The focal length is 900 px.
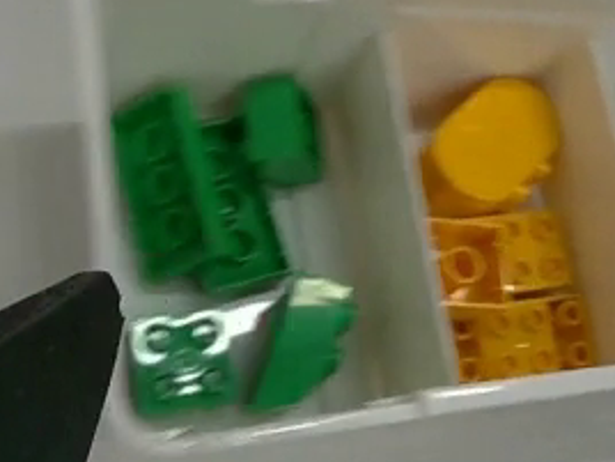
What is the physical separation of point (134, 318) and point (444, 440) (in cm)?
12.2

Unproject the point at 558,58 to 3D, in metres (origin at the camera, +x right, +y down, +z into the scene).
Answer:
(0.100, -0.069, 0.346)

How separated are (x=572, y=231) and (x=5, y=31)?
0.229 m

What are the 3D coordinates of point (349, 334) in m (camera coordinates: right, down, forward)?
(0.016, 0.038, 0.337)

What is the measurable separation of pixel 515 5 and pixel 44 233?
182mm

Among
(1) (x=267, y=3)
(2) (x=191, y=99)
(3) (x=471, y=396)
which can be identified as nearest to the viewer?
(3) (x=471, y=396)

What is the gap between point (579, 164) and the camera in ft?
1.125

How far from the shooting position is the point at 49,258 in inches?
12.65

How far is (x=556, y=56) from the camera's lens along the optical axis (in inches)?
13.57

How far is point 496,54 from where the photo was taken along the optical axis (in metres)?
0.335

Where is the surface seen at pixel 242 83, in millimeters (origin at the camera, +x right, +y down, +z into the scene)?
(-23, -54, 331)

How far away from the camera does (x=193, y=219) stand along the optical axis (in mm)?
315

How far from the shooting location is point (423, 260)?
11.25 inches

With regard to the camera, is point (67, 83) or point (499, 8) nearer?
point (499, 8)

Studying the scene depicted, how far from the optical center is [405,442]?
333 mm

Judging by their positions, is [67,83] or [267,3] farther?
[67,83]

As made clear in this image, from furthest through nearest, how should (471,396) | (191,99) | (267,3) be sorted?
1. (191,99)
2. (267,3)
3. (471,396)

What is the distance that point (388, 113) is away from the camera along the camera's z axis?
0.306 m

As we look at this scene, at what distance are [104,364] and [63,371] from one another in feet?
0.054

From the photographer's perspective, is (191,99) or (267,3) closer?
(267,3)

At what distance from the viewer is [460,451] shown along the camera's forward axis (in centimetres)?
33.7

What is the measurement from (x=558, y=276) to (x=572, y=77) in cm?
7.9

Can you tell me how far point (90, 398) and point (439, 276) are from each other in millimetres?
185
